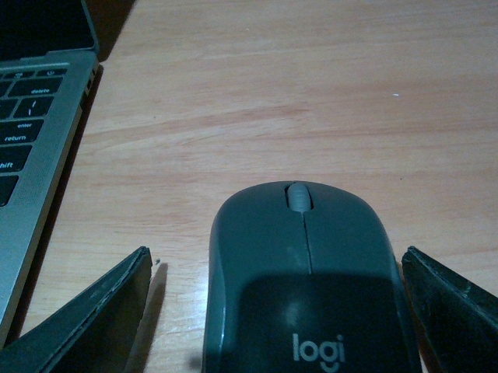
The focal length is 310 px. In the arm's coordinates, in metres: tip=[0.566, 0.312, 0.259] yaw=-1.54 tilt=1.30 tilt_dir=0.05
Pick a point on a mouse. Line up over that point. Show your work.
Mouse: pixel (308, 279)
Spot straight below the gripper: (273, 259)
Offset right in the picture ≈ 0.010 m
Offset up in the picture ≈ -0.013 m
Picture right, in the arm's axes = (cos(yaw), sin(yaw)) = (cos(-1.54), sin(-1.54)) = (0.031, -1.000)
Picture up, in the arm's axes = (-sin(yaw), cos(yaw)) = (1.000, 0.031)
Move = offset right × picture right + offset up × picture up = 0.010 × (0.031, -1.000) + (-0.013) × (1.000, 0.031) = (-0.013, -0.010) m
New position = tip + move = (0.566, 0.312) + (-0.013, -0.010) = (0.553, 0.302) m
Length of the move = √((-0.013)² + (-0.010)²) = 0.016 m
Lined up already (within 0.02 m)? 0.016 < 0.02, so yes
